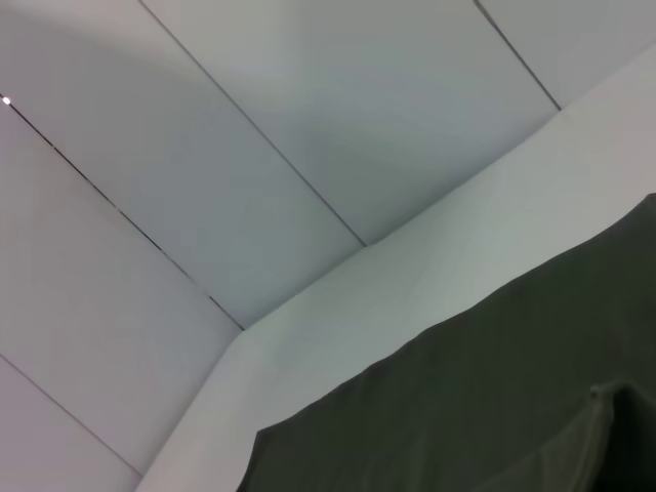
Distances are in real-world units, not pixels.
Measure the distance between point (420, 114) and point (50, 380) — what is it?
2.393ft

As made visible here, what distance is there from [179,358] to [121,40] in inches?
23.14

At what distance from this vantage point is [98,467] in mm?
1014

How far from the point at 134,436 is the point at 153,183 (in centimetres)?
45.6

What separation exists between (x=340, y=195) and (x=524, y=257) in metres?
0.476

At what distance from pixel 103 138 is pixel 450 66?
2.123ft

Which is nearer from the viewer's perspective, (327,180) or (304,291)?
(327,180)

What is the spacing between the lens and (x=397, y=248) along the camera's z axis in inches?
38.46

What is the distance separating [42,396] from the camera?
999mm

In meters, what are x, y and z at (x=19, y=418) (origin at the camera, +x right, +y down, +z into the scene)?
(-0.480, 0.260, 0.959)

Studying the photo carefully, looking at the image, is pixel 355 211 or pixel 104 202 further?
pixel 104 202

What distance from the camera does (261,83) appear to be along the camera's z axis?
995 mm

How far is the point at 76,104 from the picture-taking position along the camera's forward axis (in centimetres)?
112.5

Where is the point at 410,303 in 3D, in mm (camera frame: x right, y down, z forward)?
(95, 68, 765)

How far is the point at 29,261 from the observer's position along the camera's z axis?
1076 mm

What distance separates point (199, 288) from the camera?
1300 millimetres

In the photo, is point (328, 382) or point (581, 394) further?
point (328, 382)

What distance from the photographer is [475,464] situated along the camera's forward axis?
0.443 metres

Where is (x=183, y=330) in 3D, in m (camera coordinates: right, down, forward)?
(-0.299, 0.164, 1.244)

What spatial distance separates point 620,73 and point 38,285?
965mm

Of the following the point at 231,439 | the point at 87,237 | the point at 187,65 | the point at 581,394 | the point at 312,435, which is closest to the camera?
the point at 581,394

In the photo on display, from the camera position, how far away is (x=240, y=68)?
991 mm

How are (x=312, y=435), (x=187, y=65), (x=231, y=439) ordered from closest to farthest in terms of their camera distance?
(x=312, y=435)
(x=231, y=439)
(x=187, y=65)
